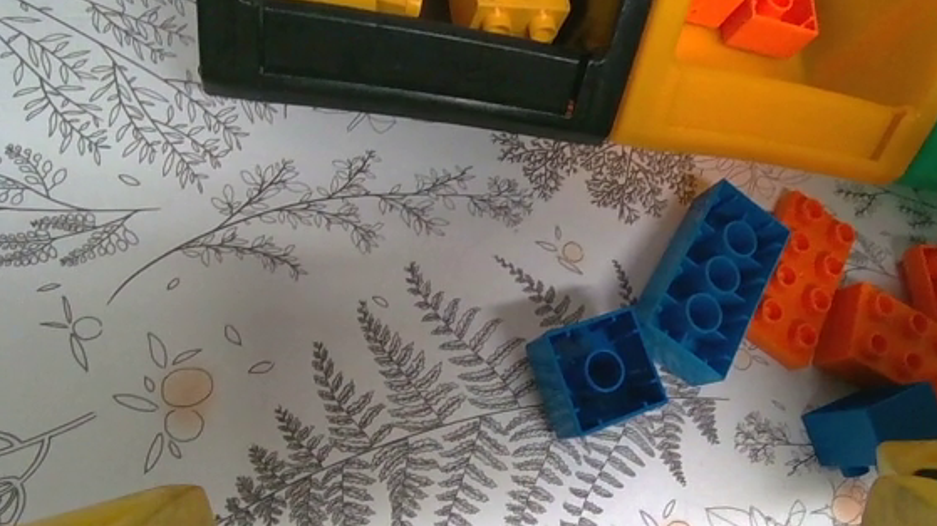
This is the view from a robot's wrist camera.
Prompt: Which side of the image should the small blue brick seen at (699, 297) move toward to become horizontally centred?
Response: Left

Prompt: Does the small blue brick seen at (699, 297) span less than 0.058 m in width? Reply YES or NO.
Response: YES

